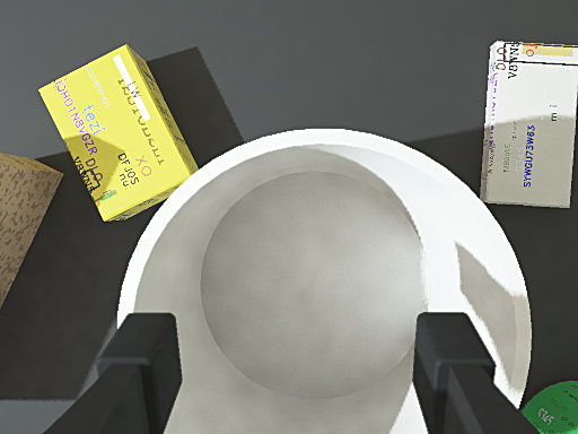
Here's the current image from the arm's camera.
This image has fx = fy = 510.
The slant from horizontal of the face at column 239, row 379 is 88°.
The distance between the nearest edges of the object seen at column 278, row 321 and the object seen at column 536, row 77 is 2.8 centimeters.
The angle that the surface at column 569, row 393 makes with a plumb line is 0°.
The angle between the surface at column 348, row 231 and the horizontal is 0°.
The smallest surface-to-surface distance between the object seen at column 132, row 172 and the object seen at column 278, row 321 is 1.3 centimeters.
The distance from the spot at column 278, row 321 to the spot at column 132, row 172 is 9.1 centimeters.
